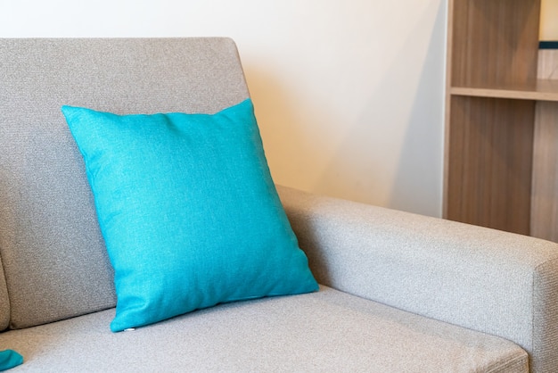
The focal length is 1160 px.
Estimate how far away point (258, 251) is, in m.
2.168
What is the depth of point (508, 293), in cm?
206.1
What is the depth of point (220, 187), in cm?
216.2
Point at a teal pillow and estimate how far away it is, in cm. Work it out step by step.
Location: (186, 211)
Opposite edges: (70, 106), (265, 295)
Span in pixels = sqrt((265 - 70)**2 + (295 - 106)**2) = 272 px
Real span ~ 50.0 cm
Depth = focal length * real span / span in pixels = 1160 * 50.0 / 272 = 213.2 cm
